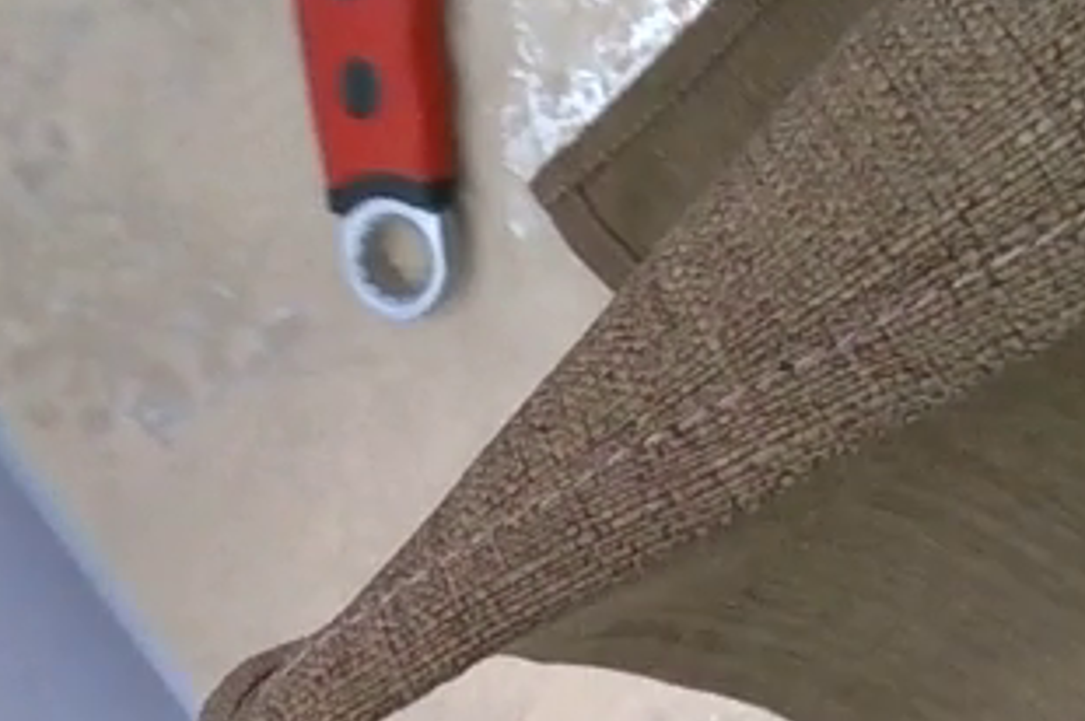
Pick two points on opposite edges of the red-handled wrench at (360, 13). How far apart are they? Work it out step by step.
True size ~ 3.5 cm
Edge pixels: (298, 23), (443, 0)
Size in pixels = sqrt((443 - 298)**2 + (23 - 0)**2) = 147 px
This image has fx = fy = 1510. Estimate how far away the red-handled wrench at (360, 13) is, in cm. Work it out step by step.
Distance = focal length * true size / size in pixels = 1510 * 3.5 / 147 = 36.0 cm
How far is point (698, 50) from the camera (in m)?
0.319
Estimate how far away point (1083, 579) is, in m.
0.252
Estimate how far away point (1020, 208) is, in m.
0.104
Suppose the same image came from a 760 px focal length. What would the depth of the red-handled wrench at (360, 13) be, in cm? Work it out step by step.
Distance = focal length * true size / size in pixels = 760 * 3.5 / 147 = 18.1 cm
